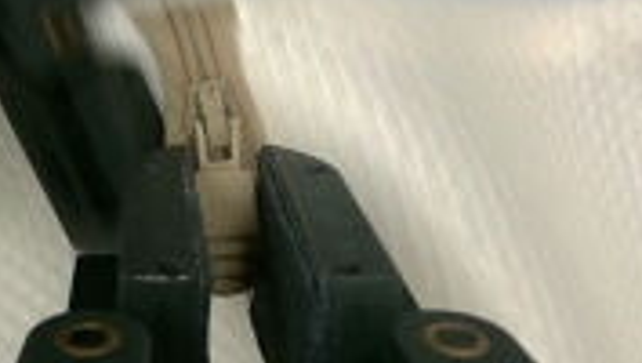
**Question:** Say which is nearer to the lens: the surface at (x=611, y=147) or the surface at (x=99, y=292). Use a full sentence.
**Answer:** When the surface at (x=611, y=147) and the surface at (x=99, y=292) are compared by distance to the camera, the closer is the surface at (x=99, y=292).

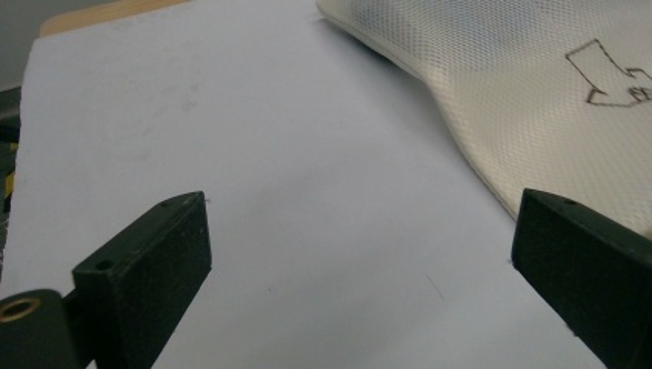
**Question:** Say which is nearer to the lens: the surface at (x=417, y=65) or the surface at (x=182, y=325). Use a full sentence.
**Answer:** When the surface at (x=417, y=65) and the surface at (x=182, y=325) are compared by distance to the camera, the closer is the surface at (x=182, y=325).

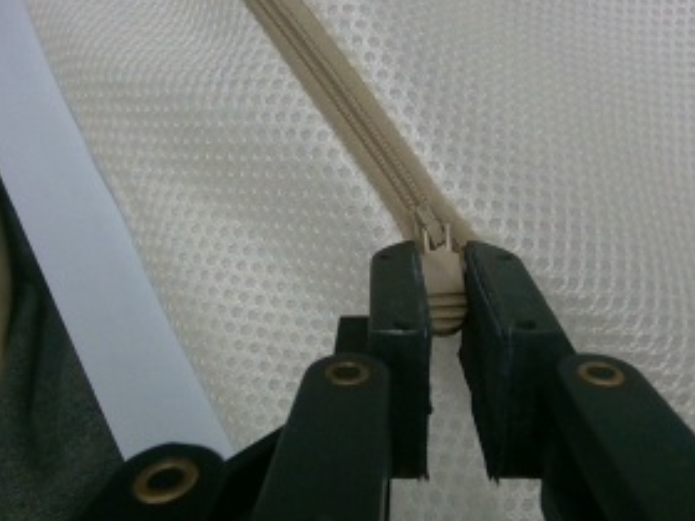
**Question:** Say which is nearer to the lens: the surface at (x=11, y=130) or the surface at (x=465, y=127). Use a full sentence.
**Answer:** When the surface at (x=11, y=130) and the surface at (x=465, y=127) are compared by distance to the camera, the closer is the surface at (x=465, y=127).

